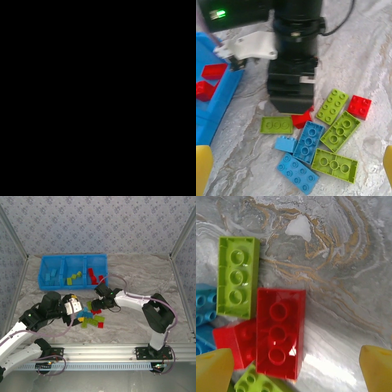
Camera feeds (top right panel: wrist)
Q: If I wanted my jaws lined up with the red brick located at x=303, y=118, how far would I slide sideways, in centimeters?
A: Right: 1.0 centimeters.
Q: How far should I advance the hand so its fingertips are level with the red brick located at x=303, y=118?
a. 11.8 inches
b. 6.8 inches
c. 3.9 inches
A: b. 6.8 inches
